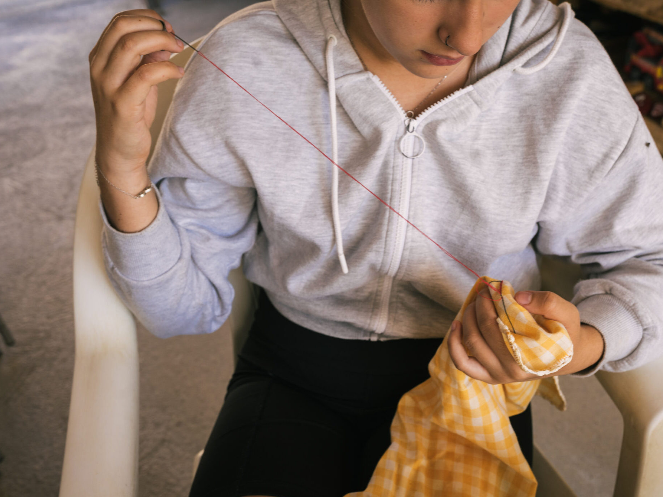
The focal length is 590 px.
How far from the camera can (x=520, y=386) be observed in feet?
2.33

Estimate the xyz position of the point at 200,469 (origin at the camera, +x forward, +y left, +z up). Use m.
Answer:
(0.75, 0.17, -0.28)

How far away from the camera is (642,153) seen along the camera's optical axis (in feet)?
2.26

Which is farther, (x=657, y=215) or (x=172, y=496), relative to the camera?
(x=172, y=496)

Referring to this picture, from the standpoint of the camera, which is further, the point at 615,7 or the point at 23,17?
the point at 23,17

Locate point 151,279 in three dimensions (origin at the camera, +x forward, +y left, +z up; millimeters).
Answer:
(734, 224, -38)

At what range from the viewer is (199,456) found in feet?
3.05

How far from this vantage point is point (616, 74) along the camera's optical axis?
2.31 feet

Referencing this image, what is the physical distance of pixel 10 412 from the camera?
1.53 metres

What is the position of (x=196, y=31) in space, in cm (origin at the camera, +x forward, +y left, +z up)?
(342, 78, 126)

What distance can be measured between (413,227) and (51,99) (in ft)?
9.08

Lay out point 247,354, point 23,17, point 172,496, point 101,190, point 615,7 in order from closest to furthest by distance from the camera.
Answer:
point 101,190
point 247,354
point 172,496
point 615,7
point 23,17

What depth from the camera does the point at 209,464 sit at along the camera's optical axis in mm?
735

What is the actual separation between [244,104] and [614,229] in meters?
0.48

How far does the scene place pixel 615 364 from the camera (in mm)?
678

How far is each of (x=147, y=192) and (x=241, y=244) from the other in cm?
18

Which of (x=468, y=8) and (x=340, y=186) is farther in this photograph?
(x=340, y=186)

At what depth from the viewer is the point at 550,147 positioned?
69 cm

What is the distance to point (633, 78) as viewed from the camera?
2.18 metres

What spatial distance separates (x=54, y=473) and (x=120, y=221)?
96 cm

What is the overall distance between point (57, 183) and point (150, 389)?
119 centimetres

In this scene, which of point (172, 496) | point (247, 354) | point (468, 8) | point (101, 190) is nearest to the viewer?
point (468, 8)

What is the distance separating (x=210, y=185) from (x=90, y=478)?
37cm
